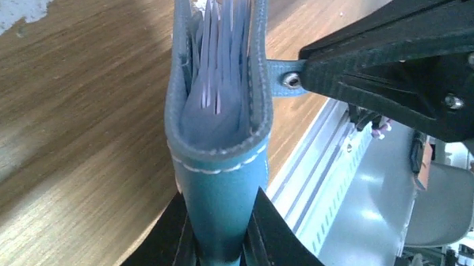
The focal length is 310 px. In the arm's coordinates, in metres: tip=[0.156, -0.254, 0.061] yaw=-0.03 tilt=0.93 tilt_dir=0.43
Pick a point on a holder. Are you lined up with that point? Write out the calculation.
Holder: at (219, 134)
Going straight down, the gripper lands at: (121, 166)
Gap right in the picture ≈ -0.023 m, ignoring height (the point only appears right of the landing spot because of the viewpoint)
Gap up in the picture ≈ 0.027 m
Picture right, in the arm's axes = (cos(yaw), sin(yaw)) = (cos(-0.03), sin(-0.03)) = (1.000, -0.030)
Picture up, in the arm's axes = (-sin(yaw), cos(yaw)) = (0.030, 1.000)
Move = gap right * picture right + gap up * picture up = -0.023 * (1.000, -0.030) + 0.027 * (0.030, 1.000) = (-0.022, 0.028) m
New position = tip + move = (0.156, -0.254) + (-0.022, 0.028) = (0.134, -0.226) m
Distance to move = sqrt((-0.022)^2 + 0.028^2) = 0.036 m
Lined up (within 0.02 m)? 0.036 >= 0.02, so no
